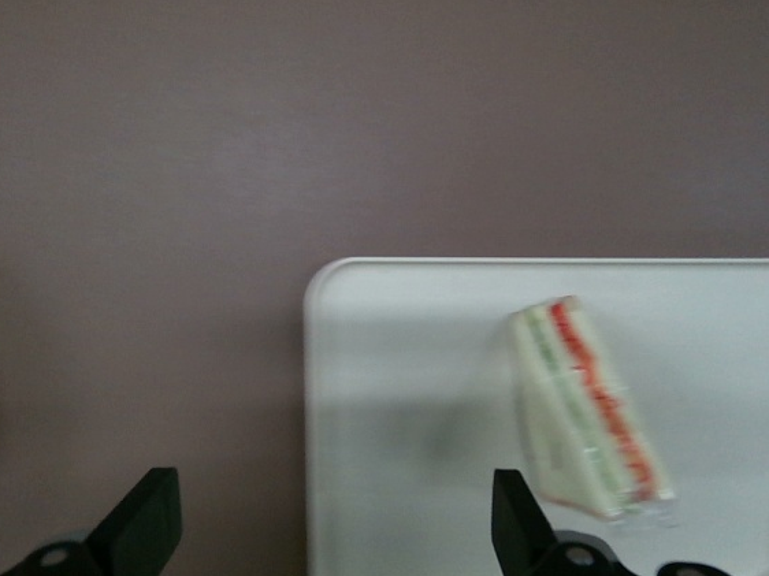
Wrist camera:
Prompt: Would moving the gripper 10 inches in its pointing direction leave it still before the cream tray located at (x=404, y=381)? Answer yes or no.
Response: No.

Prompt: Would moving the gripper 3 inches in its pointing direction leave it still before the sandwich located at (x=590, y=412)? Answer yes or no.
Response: Yes.

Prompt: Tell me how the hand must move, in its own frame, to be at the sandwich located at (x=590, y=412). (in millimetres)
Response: Go 140 millimetres right, 38 millimetres down and 152 millimetres forward.

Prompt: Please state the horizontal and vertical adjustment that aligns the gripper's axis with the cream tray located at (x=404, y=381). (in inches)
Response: Shift 1.2 inches right and 1.5 inches down.

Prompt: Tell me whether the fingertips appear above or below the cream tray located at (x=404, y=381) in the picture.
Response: In the picture, the fingertips are below the cream tray located at (x=404, y=381).

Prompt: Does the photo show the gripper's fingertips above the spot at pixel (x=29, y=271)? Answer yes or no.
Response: No.

